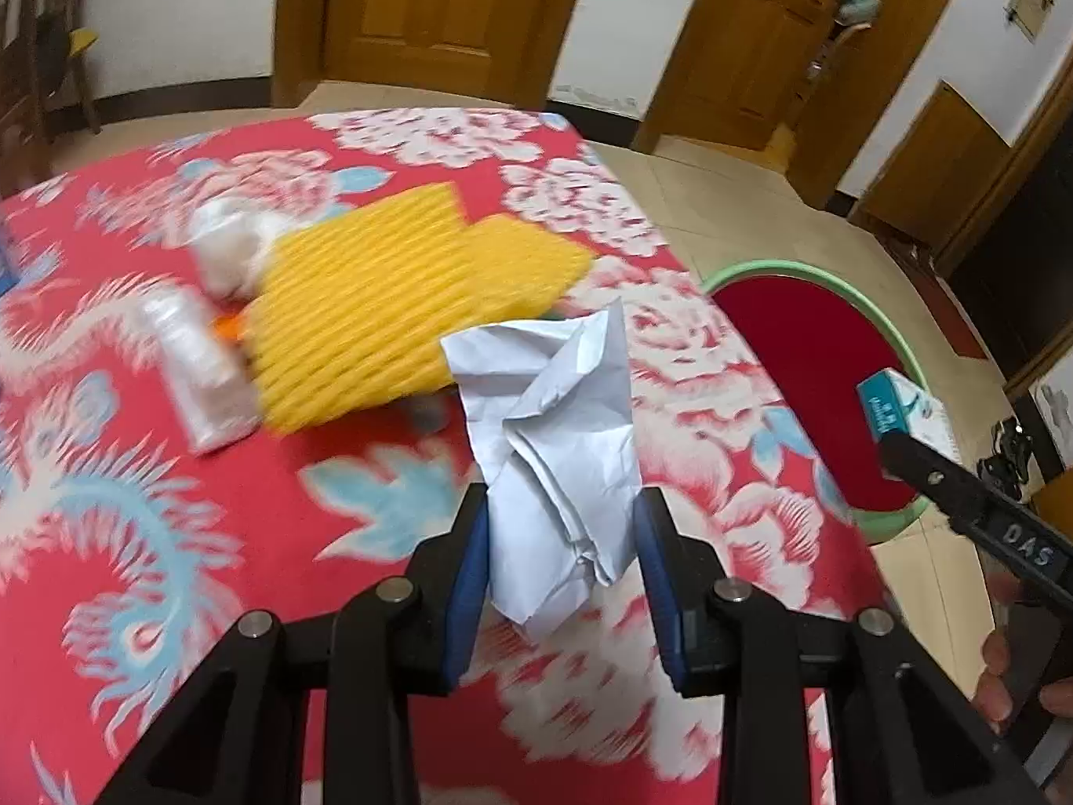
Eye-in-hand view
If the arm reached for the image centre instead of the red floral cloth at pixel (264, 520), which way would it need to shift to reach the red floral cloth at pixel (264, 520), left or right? Left.
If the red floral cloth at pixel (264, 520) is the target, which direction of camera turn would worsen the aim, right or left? Right.
